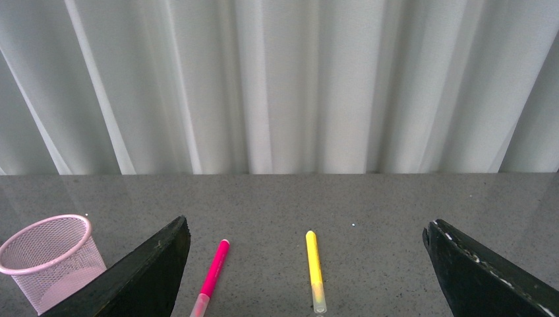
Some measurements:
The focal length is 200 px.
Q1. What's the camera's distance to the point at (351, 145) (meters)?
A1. 0.519

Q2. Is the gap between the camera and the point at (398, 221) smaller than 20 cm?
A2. No.

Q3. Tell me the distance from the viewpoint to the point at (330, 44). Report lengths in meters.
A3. 0.412

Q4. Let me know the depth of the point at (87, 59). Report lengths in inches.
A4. 16.2

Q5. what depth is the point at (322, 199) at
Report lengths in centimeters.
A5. 45.4

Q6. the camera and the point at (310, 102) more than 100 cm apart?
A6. No.

